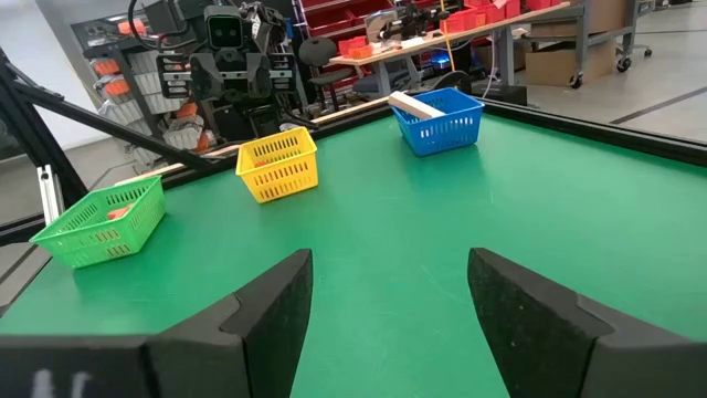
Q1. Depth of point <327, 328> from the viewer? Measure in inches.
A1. 11.3 in

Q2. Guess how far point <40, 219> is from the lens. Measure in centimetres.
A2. 63.0 cm

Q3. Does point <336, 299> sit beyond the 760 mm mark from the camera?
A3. No

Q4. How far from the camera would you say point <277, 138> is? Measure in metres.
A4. 0.595 m

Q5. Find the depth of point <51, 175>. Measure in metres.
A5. 0.577 m

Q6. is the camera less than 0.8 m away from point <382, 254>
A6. Yes

